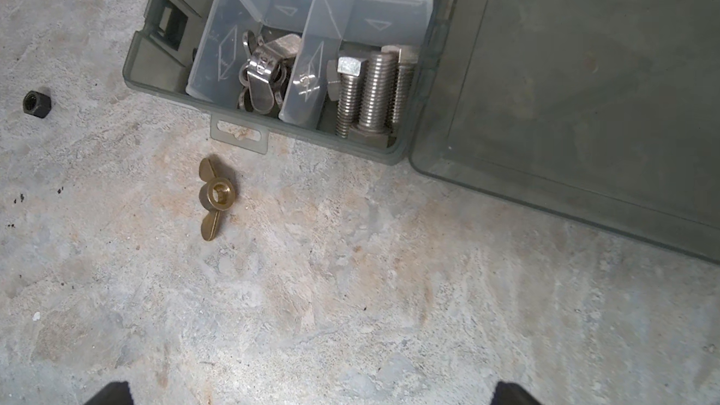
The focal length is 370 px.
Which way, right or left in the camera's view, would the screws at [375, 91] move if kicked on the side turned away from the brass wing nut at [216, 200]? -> left
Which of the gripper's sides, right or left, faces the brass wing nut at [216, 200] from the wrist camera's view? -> left
